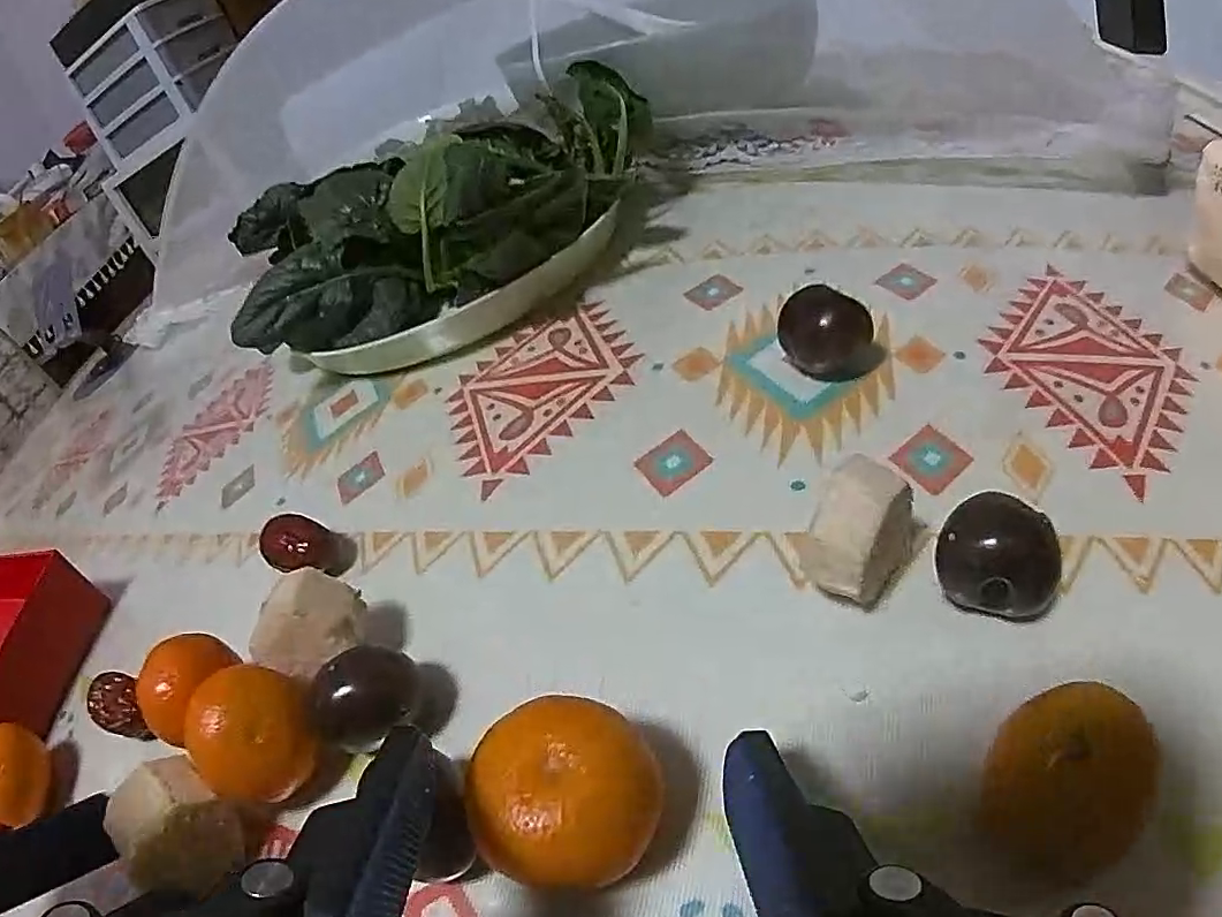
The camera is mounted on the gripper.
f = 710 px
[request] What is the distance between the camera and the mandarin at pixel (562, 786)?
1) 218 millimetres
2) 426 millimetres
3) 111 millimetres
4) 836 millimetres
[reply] 3
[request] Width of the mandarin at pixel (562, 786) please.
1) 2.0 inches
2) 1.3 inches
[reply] 2
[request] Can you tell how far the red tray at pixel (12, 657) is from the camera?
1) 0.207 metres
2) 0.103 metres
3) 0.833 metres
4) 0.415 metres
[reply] 1
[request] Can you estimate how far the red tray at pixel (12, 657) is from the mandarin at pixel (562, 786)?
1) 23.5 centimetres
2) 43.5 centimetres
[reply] 1
